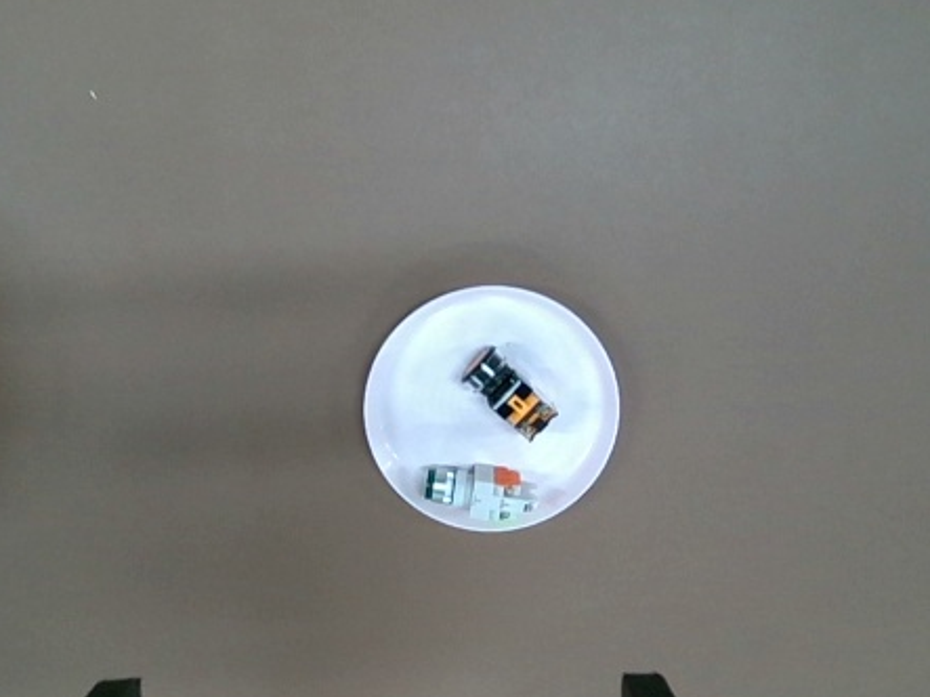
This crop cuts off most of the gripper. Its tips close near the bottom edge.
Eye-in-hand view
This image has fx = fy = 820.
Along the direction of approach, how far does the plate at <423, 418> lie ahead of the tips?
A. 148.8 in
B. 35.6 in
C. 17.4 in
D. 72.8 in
C.
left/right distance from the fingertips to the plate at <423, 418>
Right: 0.2 in.
